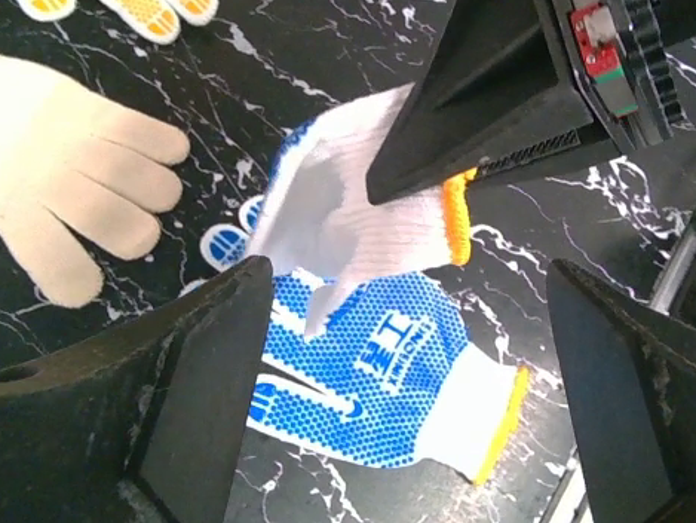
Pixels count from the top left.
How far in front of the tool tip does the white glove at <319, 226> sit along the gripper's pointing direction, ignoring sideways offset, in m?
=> 0.049
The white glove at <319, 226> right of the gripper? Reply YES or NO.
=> NO.
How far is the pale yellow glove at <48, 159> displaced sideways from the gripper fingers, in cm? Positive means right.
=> -22.1
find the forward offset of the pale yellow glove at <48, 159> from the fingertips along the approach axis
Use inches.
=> 6.3
